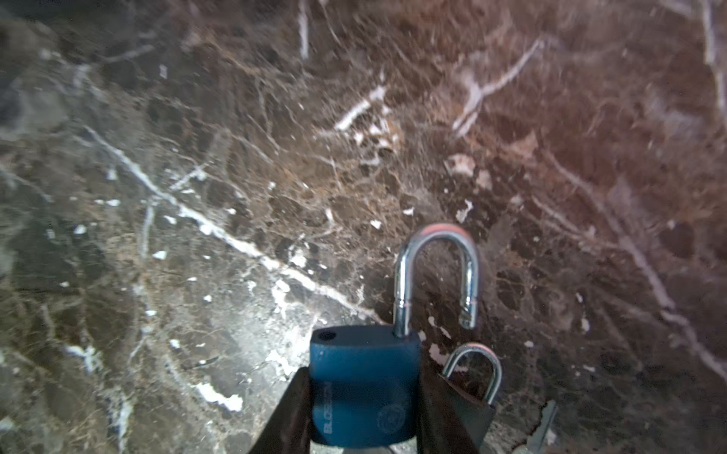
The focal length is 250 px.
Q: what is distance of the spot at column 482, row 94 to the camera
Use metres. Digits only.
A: 0.151
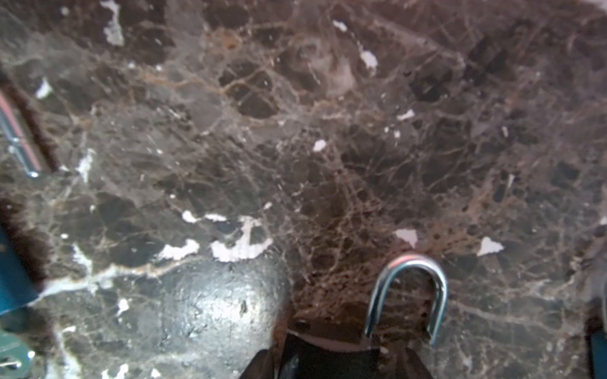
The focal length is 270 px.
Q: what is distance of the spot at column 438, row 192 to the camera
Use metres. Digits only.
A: 0.086
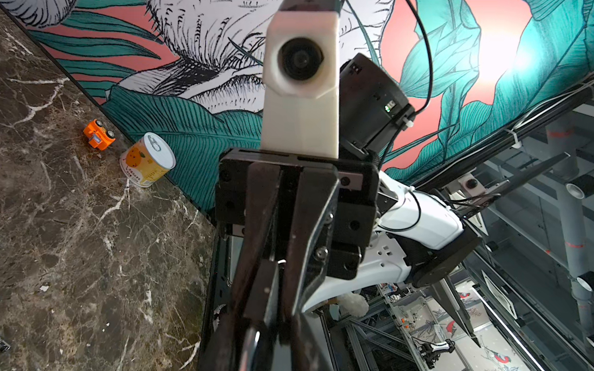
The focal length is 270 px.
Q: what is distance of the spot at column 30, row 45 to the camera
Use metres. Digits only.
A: 0.383
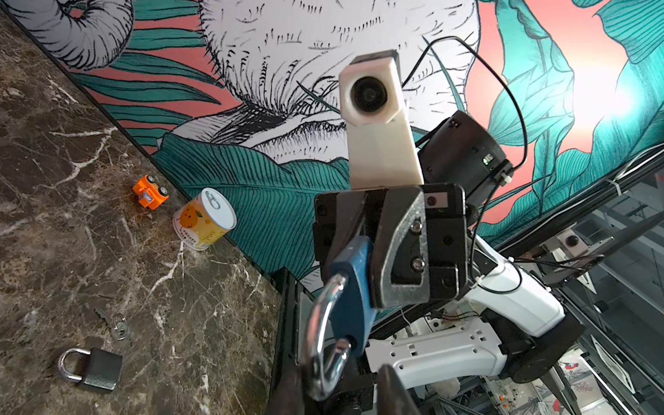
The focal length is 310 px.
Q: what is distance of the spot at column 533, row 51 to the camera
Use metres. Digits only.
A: 0.572
